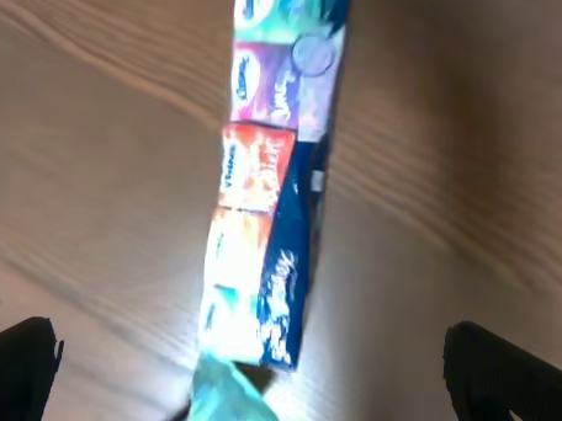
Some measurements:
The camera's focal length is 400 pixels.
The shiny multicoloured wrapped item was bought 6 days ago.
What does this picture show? A long, shiny, multicoloured wrapped item lies on a brown wood-grain surface, with dark gripper tips at the left and right edges.
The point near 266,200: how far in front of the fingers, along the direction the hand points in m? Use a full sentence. The point near 266,200 lies ahead of the gripper tips, along the gripper axis, by 0.160 metres.
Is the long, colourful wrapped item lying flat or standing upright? Lying flat
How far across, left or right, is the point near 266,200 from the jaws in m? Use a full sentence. I need to move sideways to line up with the point near 266,200, and the move is 0.011 metres to the right.
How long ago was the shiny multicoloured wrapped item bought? 6 days ago
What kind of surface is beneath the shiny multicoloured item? A brown wood-grain surface
